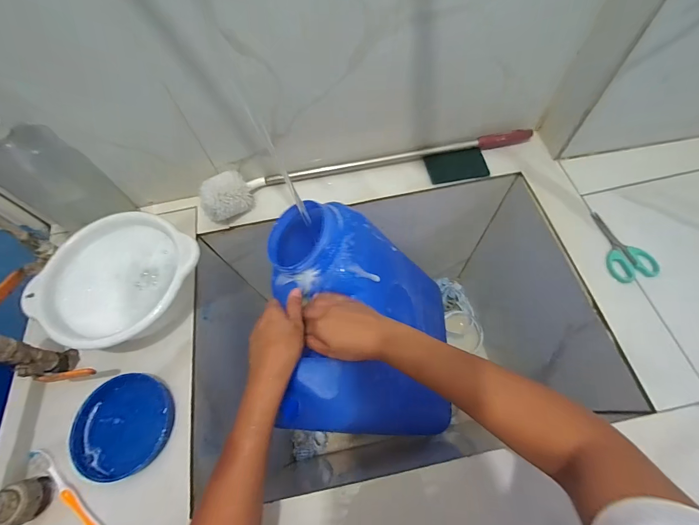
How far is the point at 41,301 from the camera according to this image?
45.8 centimetres

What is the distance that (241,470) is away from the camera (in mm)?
313

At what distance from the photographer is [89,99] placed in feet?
1.671

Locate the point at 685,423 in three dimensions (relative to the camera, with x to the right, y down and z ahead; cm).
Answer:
(40.9, 19.5, 40.8)

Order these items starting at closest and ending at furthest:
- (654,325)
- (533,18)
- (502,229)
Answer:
1. (654,325)
2. (533,18)
3. (502,229)

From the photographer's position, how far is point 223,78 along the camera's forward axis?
0.458m

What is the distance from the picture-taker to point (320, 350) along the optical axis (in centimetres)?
41.1

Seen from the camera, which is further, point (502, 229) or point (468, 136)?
point (502, 229)

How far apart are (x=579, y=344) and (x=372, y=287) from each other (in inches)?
13.90

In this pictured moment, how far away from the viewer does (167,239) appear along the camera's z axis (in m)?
0.506

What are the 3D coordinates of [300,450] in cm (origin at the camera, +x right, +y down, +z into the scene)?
(-11.1, 42.6, 76.2)

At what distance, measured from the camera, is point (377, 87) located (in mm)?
482

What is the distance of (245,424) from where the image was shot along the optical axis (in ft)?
1.096

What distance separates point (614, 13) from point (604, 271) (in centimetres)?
34.6

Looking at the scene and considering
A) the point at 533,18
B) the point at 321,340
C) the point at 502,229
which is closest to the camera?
the point at 321,340

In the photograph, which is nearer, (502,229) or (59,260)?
(59,260)

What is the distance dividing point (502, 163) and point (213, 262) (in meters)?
0.556

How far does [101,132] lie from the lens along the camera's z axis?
0.522 metres

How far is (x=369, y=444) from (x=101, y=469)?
497 millimetres

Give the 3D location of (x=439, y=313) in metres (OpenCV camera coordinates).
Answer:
(0.184, 0.104, 0.683)

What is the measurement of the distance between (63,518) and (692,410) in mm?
787

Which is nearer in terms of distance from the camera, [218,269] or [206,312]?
[206,312]

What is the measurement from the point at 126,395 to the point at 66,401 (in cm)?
10.0
